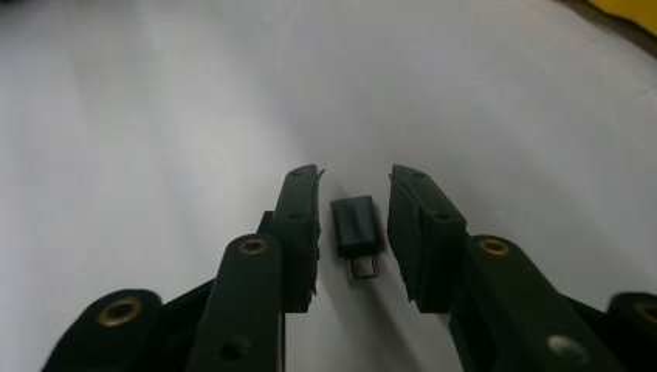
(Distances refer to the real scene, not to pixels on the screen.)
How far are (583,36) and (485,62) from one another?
0.152 feet

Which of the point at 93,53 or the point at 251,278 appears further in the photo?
the point at 93,53

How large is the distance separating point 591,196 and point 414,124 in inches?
2.60

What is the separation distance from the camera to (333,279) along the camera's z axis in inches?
4.32

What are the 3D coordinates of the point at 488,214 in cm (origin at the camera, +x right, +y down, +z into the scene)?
(5.6, 1.0, 11.6)

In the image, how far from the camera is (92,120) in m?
0.145

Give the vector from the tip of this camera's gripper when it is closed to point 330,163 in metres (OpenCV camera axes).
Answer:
(-0.008, -0.015, 0.016)

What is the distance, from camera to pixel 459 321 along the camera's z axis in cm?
6.8

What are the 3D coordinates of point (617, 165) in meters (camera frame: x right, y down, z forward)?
(0.104, -0.008, 0.120)

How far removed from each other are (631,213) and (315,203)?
109mm

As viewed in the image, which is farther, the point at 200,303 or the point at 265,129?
the point at 265,129

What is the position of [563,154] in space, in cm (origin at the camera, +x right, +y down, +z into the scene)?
(8.7, -1.2, 12.4)

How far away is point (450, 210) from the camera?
74 millimetres

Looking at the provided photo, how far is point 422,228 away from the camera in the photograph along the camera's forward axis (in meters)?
0.074

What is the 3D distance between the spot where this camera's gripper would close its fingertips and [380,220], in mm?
12

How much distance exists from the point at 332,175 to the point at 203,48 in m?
0.093

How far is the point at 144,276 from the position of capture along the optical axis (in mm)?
114

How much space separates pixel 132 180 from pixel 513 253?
131 millimetres

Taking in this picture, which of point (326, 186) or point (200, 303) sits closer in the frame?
point (200, 303)

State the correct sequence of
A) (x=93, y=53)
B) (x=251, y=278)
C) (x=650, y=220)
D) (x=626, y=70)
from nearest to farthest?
(x=251, y=278) → (x=650, y=220) → (x=626, y=70) → (x=93, y=53)

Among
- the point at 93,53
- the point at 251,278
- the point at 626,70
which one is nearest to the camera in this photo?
the point at 251,278

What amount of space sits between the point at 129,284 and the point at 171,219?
0.083 ft

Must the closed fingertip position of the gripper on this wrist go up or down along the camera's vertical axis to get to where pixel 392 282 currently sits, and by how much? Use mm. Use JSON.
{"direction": "down", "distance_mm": 25}

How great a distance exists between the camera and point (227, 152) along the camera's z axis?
13.4 centimetres

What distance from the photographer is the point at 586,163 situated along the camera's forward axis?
0.399ft

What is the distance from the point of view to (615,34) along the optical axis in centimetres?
14.7

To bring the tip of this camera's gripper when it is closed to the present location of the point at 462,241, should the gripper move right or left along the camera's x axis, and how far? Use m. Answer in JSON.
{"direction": "right", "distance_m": 0.020}
